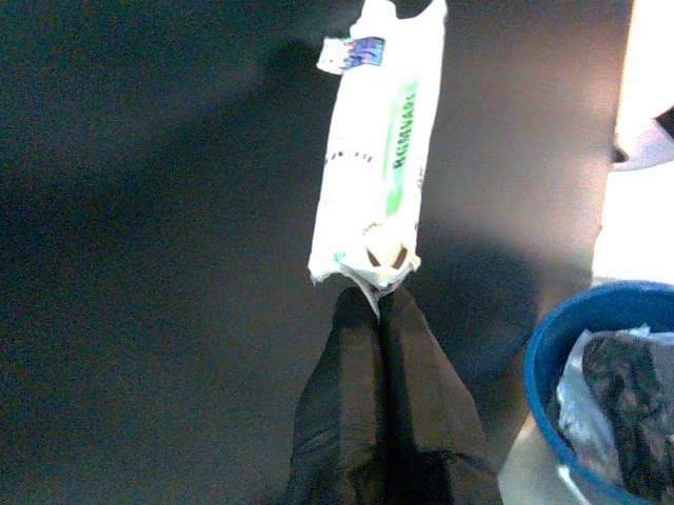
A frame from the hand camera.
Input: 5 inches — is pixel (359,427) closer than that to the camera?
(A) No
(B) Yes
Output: B
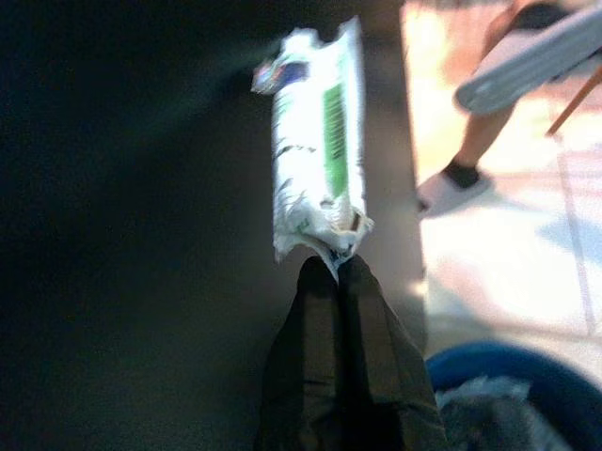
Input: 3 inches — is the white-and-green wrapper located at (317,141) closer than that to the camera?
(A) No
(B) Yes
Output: A
